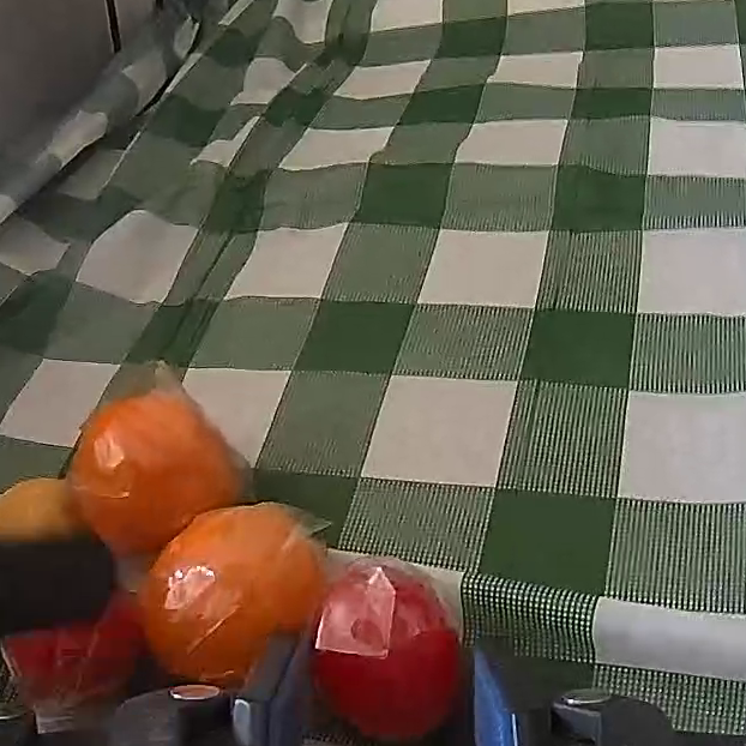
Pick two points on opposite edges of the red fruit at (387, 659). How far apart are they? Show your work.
Actual size ≈ 3.3 cm
Opposite edges: (387, 565), (387, 741)
Apparent size = 741 - 565 = 176 px
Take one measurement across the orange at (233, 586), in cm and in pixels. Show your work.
Actual size ≈ 4.0 cm
Opposite edges: (156, 657), (300, 527)
Apparent size = √((300 - 156)² + (657 - 527)²) = 194 px
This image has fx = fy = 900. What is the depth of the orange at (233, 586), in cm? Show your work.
Distance = focal length × actual size / apparent size = 900 × 4.0 / 194 = 18.6 cm
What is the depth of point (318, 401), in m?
0.238
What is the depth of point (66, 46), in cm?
33.5
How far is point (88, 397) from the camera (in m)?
0.261
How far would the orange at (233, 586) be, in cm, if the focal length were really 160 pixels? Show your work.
Distance = focal length × actual size / apparent size = 160 × 4.0 / 194 = 3.3 cm
